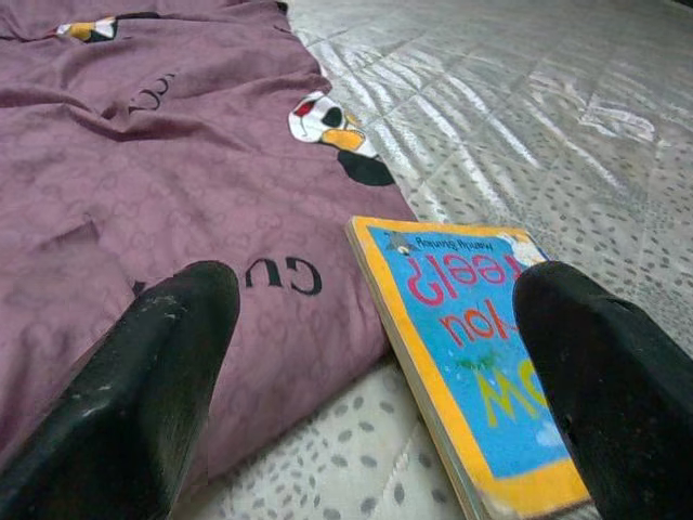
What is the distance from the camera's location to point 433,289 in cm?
26.6

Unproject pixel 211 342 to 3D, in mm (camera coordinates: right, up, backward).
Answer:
(-27, -17, -87)

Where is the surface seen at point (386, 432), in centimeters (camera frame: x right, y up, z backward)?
(1.8, -8.8, -22.4)

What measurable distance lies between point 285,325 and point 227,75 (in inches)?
12.68

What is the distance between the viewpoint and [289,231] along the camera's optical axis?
0.26 meters

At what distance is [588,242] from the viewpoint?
37.4cm

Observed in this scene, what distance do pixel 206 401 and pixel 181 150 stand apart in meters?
0.30

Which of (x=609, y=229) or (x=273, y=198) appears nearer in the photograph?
(x=273, y=198)

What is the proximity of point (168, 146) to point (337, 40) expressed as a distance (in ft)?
1.35

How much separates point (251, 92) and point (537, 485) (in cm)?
39.5

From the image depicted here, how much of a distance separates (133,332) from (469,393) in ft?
0.60

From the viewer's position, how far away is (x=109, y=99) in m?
0.38

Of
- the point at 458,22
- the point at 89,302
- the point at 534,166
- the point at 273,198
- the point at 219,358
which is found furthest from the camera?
the point at 458,22

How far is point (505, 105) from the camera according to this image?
0.56 metres

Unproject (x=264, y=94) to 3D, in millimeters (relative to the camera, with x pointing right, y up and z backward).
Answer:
(-84, 162, -432)

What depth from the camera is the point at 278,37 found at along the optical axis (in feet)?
1.78

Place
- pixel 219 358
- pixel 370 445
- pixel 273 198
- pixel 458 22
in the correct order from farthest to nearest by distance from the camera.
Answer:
pixel 458 22, pixel 273 198, pixel 370 445, pixel 219 358

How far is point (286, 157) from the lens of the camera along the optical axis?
35.5 cm

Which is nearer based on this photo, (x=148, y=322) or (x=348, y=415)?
(x=148, y=322)

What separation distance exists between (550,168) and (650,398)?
17.62 inches

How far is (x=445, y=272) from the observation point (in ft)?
0.93

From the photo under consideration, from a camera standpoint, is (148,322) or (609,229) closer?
(148,322)

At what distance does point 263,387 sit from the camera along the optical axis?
187 mm
